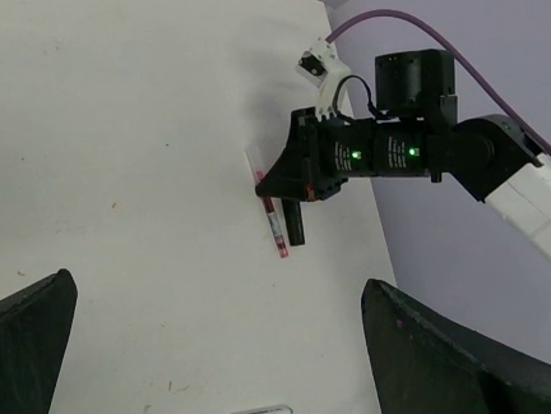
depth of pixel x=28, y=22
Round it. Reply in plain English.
The range from the camera to pixel x=28, y=22 is 43 centimeters.
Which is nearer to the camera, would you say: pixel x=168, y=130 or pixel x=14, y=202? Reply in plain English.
For pixel x=168, y=130 versus pixel x=14, y=202, closer to the camera is pixel x=14, y=202.
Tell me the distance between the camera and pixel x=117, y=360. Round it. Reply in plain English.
The depth at pixel x=117, y=360 is 42 centimeters.
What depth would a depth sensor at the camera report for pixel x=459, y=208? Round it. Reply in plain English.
Pixel x=459, y=208 sits 82 centimeters from the camera.
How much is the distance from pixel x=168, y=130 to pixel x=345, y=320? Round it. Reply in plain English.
Straight-line distance, pixel x=168, y=130 to pixel x=345, y=320: 37 centimeters.
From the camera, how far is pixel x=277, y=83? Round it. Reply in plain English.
Measured from the camera, pixel x=277, y=83 is 71 centimeters away.
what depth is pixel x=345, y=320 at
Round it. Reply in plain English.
From where the picture was taken, pixel x=345, y=320 is about 71 centimeters away.
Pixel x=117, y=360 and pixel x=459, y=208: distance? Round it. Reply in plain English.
The estimated distance from pixel x=459, y=208 to pixel x=117, y=360 is 60 centimeters.
